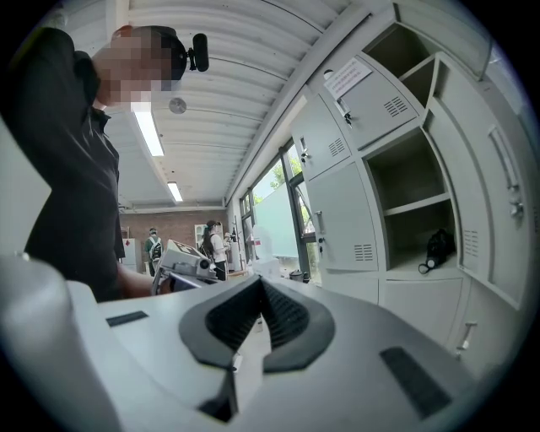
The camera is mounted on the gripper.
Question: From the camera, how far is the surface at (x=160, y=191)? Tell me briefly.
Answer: Roughly 3.19 m from the viewpoint.

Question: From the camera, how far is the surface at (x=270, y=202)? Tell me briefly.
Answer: Roughly 2.77 m from the viewpoint.

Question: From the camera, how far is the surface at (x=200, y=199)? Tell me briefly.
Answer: Roughly 4.45 m from the viewpoint.

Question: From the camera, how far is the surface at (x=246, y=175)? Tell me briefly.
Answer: Roughly 3.05 m from the viewpoint.

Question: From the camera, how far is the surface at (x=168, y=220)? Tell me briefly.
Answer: Roughly 4.00 m from the viewpoint.

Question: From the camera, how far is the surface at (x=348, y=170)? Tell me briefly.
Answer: Roughly 0.47 m from the viewpoint.

